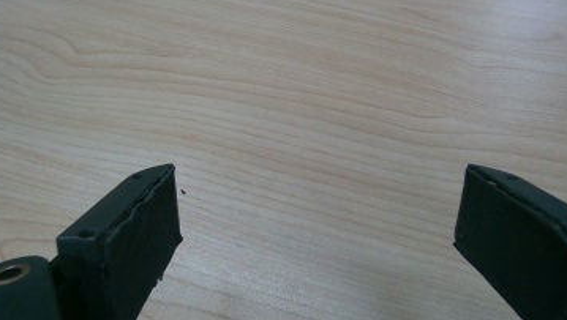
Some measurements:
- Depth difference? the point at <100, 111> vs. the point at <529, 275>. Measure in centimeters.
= 11
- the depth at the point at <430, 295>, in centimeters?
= 12
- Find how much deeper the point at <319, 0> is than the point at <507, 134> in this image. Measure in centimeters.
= 8
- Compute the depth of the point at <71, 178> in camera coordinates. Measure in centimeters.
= 16
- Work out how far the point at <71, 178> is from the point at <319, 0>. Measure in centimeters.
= 19
